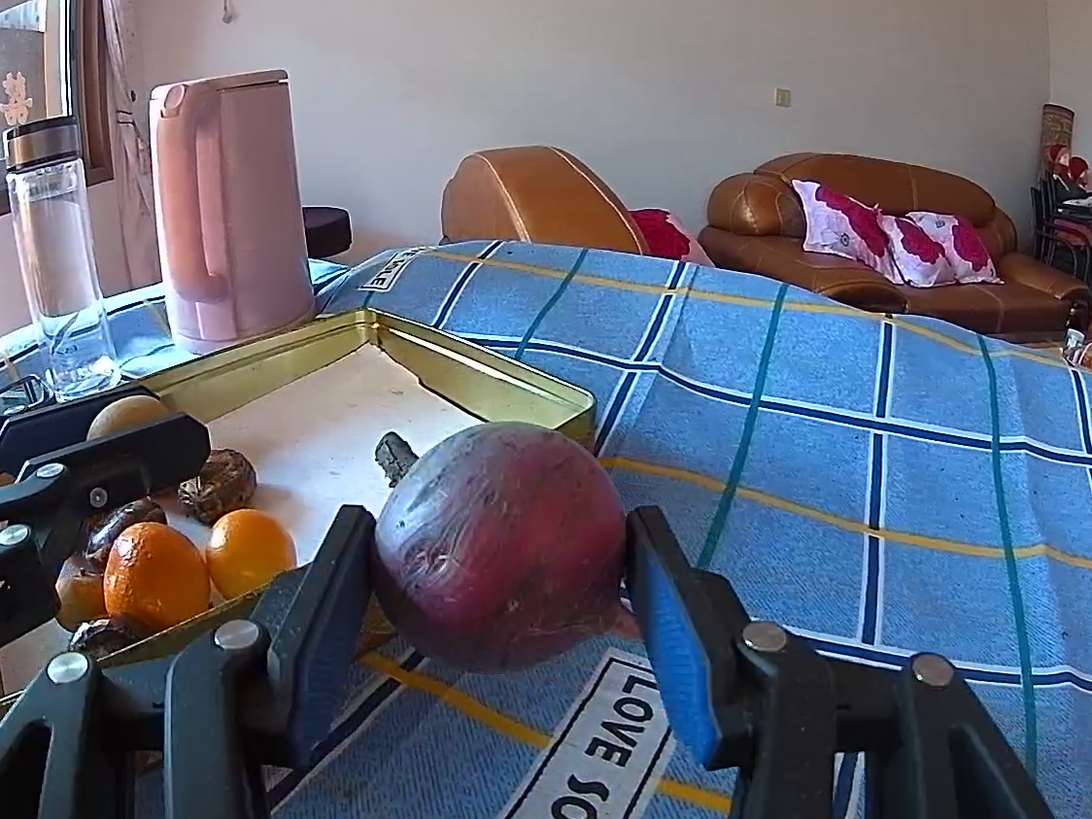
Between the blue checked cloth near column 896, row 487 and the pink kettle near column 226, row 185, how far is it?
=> A string stretched from the pink kettle near column 226, row 185 to the blue checked cloth near column 896, row 487 would measure 47.8 centimetres.
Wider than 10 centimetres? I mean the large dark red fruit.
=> No.
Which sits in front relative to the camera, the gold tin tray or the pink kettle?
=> Of the gold tin tray and the pink kettle, the one in front from the camera's view is the gold tin tray.
